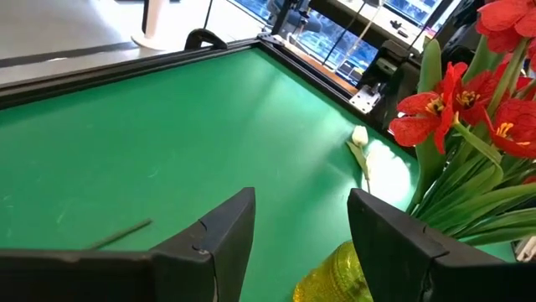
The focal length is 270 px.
### Are the parallel jaws to the right of the yellow vase at (333, 283)?
a: Yes b: No
b: No

### Straight-line from the fingertips, is the red blossom at (512, 129) at most 270 millimetres away?
a: Yes b: No
a: Yes

### hey, quick one: if someone slid the yellow vase at (333, 283) over to the red blossom at (512, 129), would it be getting closer to the camera or farther from it?
a: farther b: closer
b: closer

### Compared to the red blossom at (512, 129), which way vertically is the yellow vase at (333, 283) in the image, down or up?
a: up b: down
b: down

